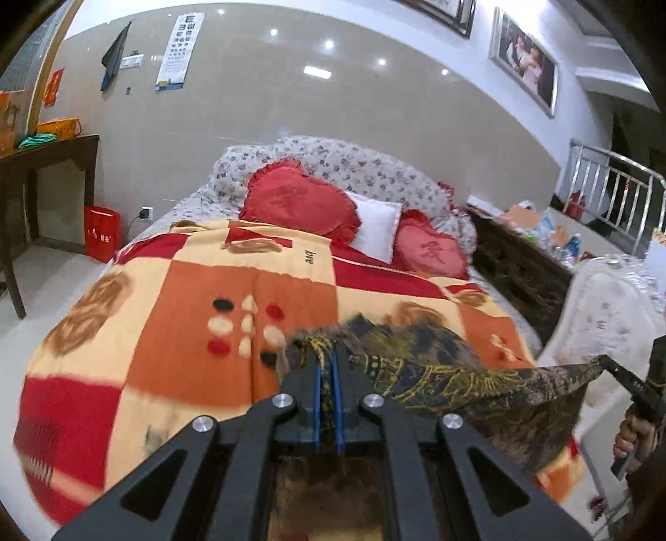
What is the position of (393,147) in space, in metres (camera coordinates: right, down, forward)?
(0.399, -0.749, 1.228)

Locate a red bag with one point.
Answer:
[101,233]

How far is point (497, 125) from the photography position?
116.6cm

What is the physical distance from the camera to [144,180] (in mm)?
1143

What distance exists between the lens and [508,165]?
4.379ft

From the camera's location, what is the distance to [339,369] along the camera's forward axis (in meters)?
0.10

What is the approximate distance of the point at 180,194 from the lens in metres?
1.23

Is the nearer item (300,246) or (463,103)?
(300,246)

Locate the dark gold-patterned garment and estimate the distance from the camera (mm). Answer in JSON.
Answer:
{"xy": [437, 374], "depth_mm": 127}

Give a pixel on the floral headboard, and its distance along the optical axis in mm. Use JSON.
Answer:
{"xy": [354, 162], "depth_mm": 1012}

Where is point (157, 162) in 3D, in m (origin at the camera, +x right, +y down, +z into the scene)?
(-0.936, -0.684, 1.108)

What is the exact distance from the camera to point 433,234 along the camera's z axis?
3.604 ft

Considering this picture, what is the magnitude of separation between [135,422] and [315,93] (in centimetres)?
142.2

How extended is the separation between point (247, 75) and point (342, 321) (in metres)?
1.32

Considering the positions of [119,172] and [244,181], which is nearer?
[244,181]

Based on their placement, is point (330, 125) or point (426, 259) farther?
point (330, 125)

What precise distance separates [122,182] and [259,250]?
1355 millimetres

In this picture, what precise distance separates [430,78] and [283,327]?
1556mm

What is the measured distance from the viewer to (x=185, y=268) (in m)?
0.41

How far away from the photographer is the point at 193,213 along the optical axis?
824 mm
